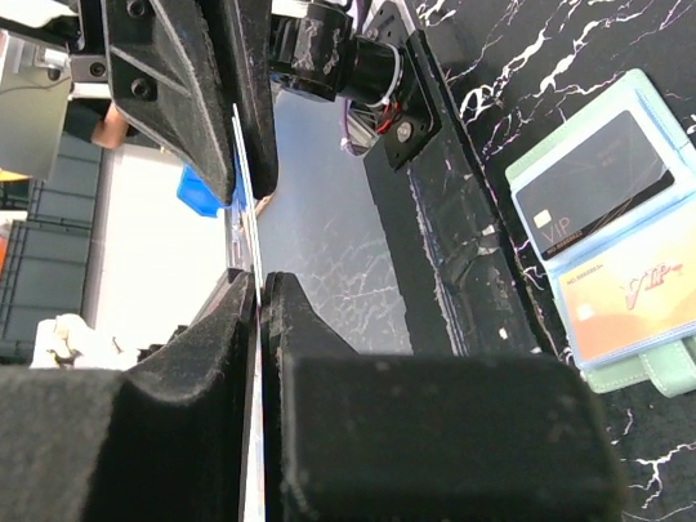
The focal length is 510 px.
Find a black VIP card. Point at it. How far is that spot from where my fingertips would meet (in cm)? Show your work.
Where the fingertips would meet: at (264, 278), depth ≈ 14.9 cm
Black VIP card: at (610, 172), depth ≈ 28.6 cm
Ahead = object depth − fingertip depth = 28.6 − 14.9 = 13.7 cm
Right of the fingertips ≈ 18.9 cm
Down from the fingertips ≈ -4.5 cm
Straight-line distance = √(ahead² + right² + down²) = √(13.7² + 18.9² + (-4.5)²) = 23.8 cm
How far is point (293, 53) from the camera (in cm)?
44.5
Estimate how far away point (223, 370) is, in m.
0.08
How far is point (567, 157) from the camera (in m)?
0.31
